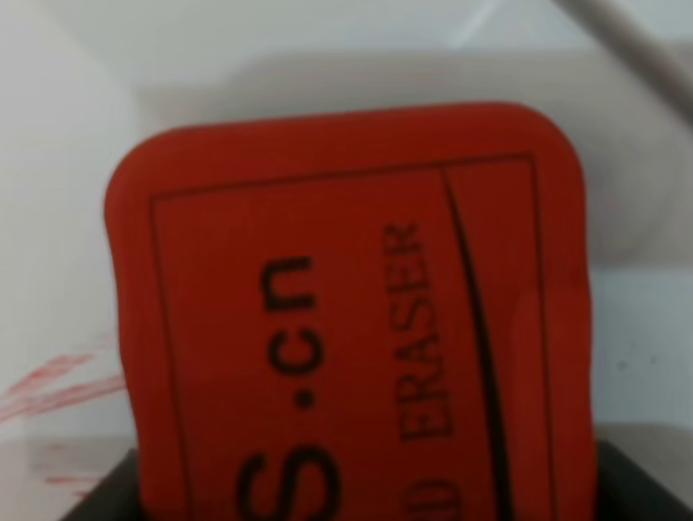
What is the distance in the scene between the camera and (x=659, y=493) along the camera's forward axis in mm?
96

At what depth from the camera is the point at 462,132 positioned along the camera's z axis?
0.093 metres

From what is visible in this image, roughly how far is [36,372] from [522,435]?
6.7cm

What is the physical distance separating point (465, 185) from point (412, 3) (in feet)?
0.088

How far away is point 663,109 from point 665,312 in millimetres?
28

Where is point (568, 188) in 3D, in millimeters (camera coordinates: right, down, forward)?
(25, -8, 94)

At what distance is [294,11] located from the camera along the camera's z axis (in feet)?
0.343

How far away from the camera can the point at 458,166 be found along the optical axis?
0.305ft

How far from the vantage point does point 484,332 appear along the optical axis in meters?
0.095

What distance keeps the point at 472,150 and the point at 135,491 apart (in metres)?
0.058

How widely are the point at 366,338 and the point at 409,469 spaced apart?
0.053ft

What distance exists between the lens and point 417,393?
0.310 feet

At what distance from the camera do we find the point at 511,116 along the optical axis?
0.093 metres

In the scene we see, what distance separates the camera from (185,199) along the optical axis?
0.092 metres

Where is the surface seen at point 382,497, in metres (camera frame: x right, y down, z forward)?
(0.004, 0.027, 0.095)

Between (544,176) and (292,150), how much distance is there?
0.028 meters

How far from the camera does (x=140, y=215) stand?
9.2 centimetres

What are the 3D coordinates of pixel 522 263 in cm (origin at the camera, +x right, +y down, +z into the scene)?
(2.0, 0.0, 9.4)
